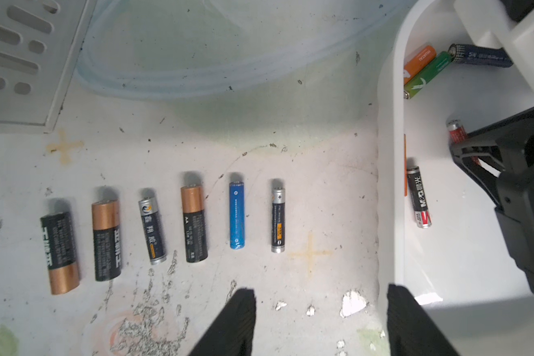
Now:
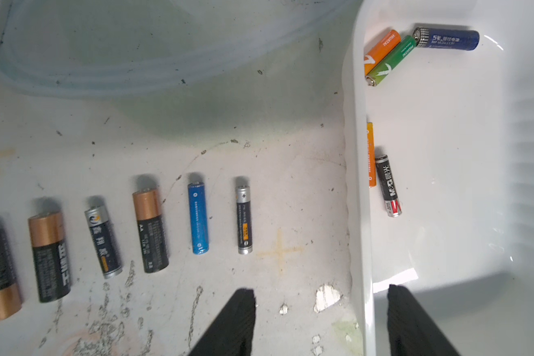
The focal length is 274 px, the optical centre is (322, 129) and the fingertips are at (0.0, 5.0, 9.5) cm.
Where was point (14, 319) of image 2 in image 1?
[72, 294]
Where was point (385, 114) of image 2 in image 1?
[417, 126]
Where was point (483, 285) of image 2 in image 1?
[514, 306]
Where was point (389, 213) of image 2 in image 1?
[418, 224]
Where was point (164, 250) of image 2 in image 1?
[205, 243]
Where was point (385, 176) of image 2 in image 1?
[416, 186]
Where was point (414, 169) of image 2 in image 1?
[445, 181]
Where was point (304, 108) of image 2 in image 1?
[340, 117]
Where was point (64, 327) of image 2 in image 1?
[112, 306]
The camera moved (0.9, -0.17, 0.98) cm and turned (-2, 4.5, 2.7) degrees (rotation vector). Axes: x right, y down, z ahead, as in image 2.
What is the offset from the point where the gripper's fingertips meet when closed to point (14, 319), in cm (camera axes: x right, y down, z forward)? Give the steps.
Match in image 1: (72, 294)
Lens distortion: small
Corrected for the turn = (72, 294) rotated by (2, -4.5, -2.7) degrees = (44, 306)
Parallax in x = 44 - 14 = 30 px
Pixels from centre = 44 - 322 = -278 px
Depth = (focal length · move right - pixels from centre · move ahead) / parallax = (274 · 0.9 - (-278) · 0.98) / 30 = (246.6 - (-272.44)) / 30 = 519.04 / 30 = 17.3 cm
Right of the camera ≈ -19.7 cm
Down from the camera ≈ 11.3 cm
From the fingertips = (right, down, depth) - fingertips = (-19.7, 11.3, 17.3) - (0.0, 5.0, 9.5) = (-19.7, 6.3, 7.8) cm
If I closed now, would that point be between the fingertips? no
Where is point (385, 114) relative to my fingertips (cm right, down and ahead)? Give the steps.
Match in image 1: (417, 126)
Lens distortion: small
Corrected for the turn = (417, 126) rotated by (2, -4.5, -2.7) degrees = (393, 113)
Parallax in x = 393 - 385 = 8 px, too small to triangulate
Depth by eye ≈ 20.0 cm
Right of the camera = (x - centre x) · depth / focal length = (385 - 322) · 20.0 / 274 = 4.6 cm
Down from the camera = (y - centre y) · depth / focal length = (114 - 129) · 20.0 / 274 = -1.1 cm
From the fingertips = (right, down, depth) - fingertips = (4.6, -1.1, 20.0) - (0.0, 5.0, 9.5) = (4.6, -6.1, 10.5) cm
If I closed now, would that point be between the fingertips? no
